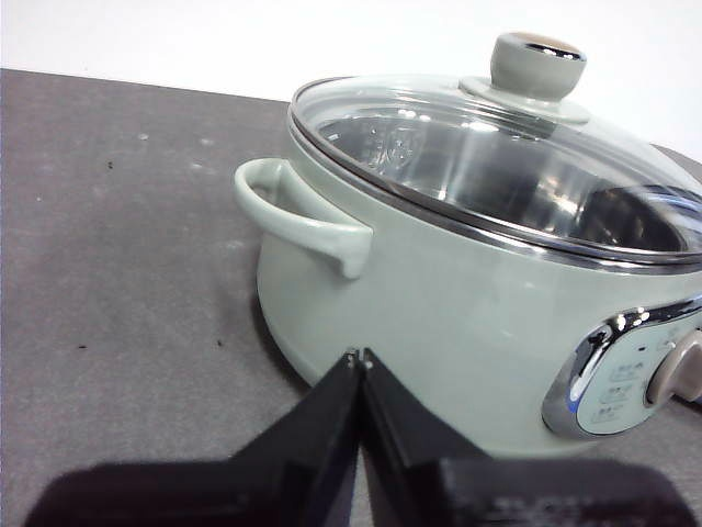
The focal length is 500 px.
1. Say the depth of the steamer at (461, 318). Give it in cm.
about 18.7 centimetres
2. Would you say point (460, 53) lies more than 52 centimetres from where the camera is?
yes
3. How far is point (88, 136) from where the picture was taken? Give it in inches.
about 19.9 inches
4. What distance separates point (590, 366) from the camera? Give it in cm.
about 20.1 centimetres
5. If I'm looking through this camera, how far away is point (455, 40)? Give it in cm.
about 78.4 centimetres
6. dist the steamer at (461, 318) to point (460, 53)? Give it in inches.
about 28.2 inches
